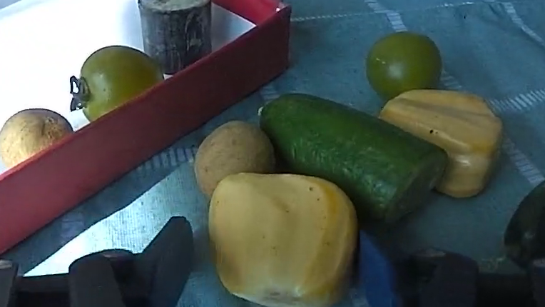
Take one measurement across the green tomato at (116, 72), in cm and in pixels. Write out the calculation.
Physical size ≈ 3.5 cm
Endpoints: (71, 100), (147, 55)
Size in the image = √((147 − 71)² + (100 − 55)²) = 88 px
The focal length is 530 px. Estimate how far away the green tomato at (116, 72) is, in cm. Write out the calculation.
Depth = focal length × physical size / size in the image = 530 × 3.5 / 88 = 21.1 cm
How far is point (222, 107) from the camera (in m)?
0.22
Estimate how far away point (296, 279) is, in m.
0.14
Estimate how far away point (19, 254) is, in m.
0.16
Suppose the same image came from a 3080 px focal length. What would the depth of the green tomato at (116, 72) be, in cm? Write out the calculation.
Depth = focal length × physical size / size in the image = 3080 × 3.5 / 88 = 122.5 cm
